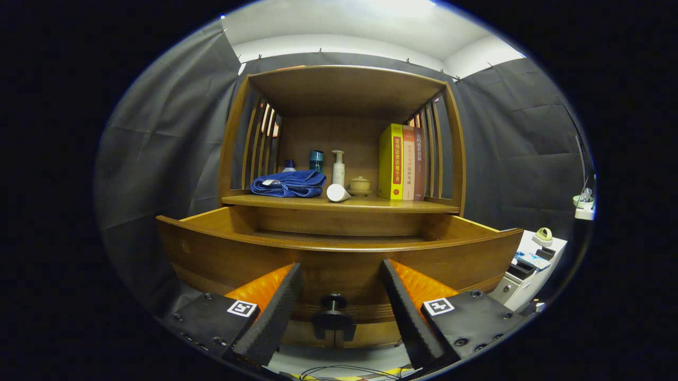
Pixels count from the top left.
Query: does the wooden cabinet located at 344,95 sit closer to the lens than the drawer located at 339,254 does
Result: nope
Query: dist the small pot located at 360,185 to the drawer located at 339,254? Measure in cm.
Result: 46.4 centimeters
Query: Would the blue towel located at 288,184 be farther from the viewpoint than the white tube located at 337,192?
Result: yep
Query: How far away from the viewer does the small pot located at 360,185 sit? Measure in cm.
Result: 59.9 centimeters
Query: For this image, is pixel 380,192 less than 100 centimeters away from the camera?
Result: yep
